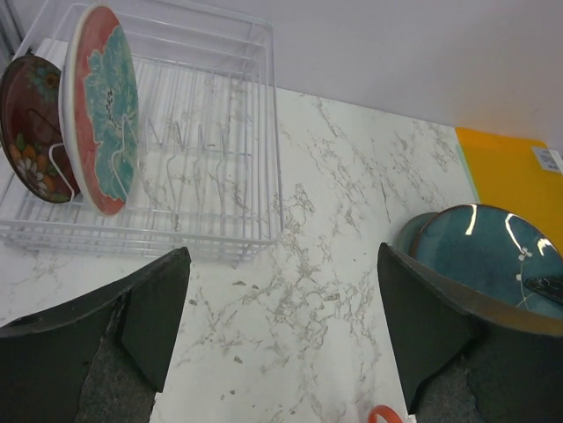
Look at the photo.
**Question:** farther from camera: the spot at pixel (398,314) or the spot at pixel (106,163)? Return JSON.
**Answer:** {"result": "spot at pixel (106,163)"}

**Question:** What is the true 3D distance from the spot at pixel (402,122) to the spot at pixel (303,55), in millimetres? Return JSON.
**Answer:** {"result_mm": 251}

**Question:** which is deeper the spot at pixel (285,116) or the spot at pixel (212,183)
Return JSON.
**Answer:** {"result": "spot at pixel (285,116)"}

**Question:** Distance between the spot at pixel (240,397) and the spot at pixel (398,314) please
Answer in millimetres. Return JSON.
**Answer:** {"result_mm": 318}

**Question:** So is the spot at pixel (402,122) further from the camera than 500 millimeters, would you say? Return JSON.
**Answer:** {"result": true}

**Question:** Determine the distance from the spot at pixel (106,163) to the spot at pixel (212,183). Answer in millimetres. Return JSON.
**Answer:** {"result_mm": 152}

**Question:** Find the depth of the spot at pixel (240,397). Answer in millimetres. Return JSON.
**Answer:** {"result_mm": 376}

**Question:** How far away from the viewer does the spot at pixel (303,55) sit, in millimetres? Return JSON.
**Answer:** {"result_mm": 605}

